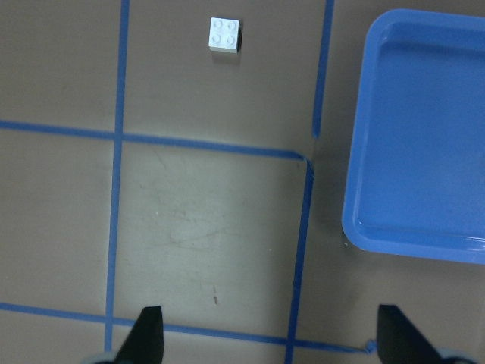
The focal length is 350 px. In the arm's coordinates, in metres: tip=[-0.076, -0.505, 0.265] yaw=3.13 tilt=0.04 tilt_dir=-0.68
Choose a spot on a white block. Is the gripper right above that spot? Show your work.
White block: at (224, 29)
Spot straight below the gripper: (263, 209)
Error right in the image: about -0.040 m
Error up in the image: about 0.213 m
Image right, in the arm's axes = (cos(yaw), sin(yaw)) = (cos(3.13), sin(3.13)) = (-1.000, 0.012)
Image up, in the arm's axes = (-sin(yaw), cos(yaw)) = (-0.012, -1.000)
Move = error right * image right + error up * image up = -0.040 * (-1.000, 0.012) + 0.213 * (-0.012, -1.000) = (0.037, -0.213) m
Goal = tip + move = (-0.076, -0.505) + (0.037, -0.213) = (-0.039, -0.718) m
Distance to move = sqrt(0.037^2 + (-0.213)^2) = 0.216 m
Lined up (within 0.02 m)? 0.216 >= 0.02, so no
